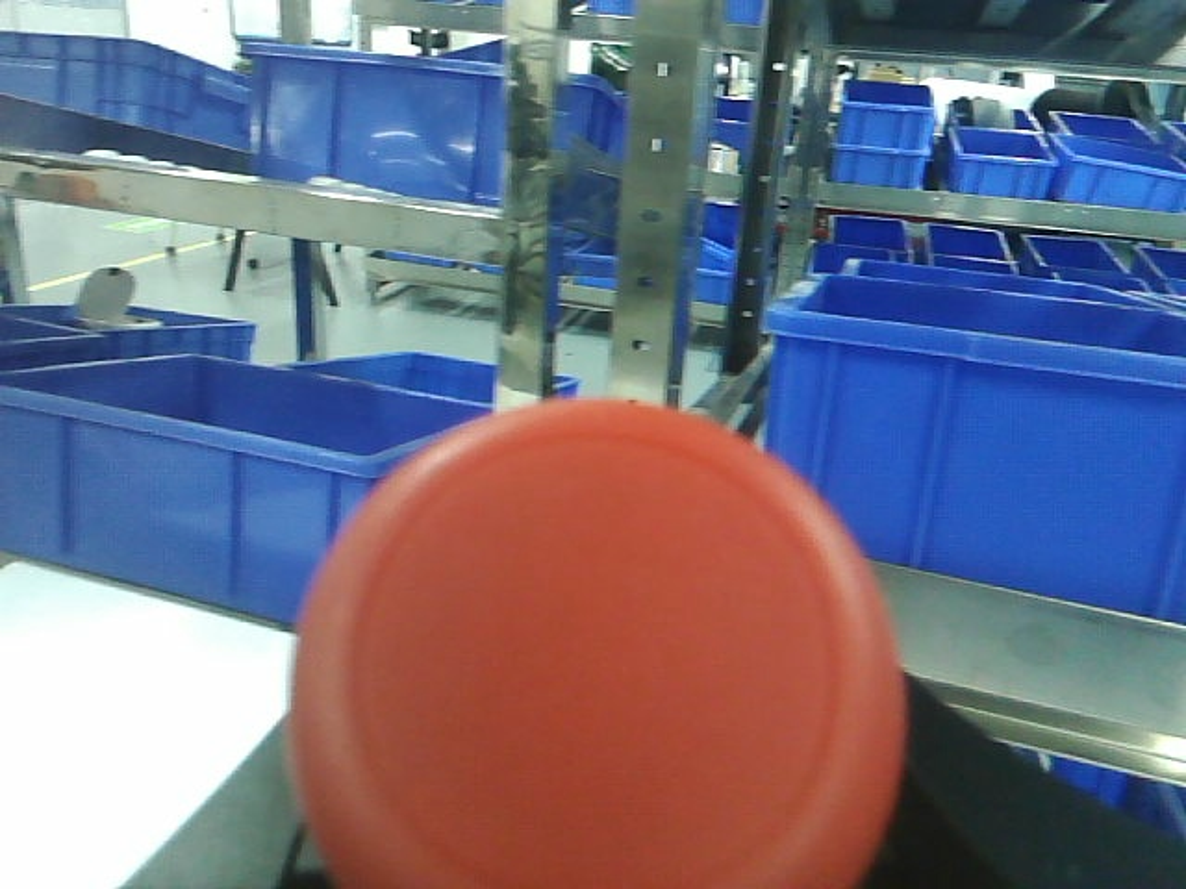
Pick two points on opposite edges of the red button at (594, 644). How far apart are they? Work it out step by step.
Physical size ≈ 4.8 cm
Endpoints: (297, 644), (894, 644)
Apparent size = 894 − 297 = 597 px
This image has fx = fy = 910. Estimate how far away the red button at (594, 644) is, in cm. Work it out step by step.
Distance from the camera = focal length × physical size / apparent size = 910 × 4.8 / 597 = 7.3 cm
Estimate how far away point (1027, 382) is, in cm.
52.9
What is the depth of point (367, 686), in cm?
6.8
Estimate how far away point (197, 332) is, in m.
1.539
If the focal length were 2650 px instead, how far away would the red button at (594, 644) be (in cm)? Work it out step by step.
Distance from the camera = focal length × physical size / apparent size = 2650 × 4.8 / 597 = 21.3 cm
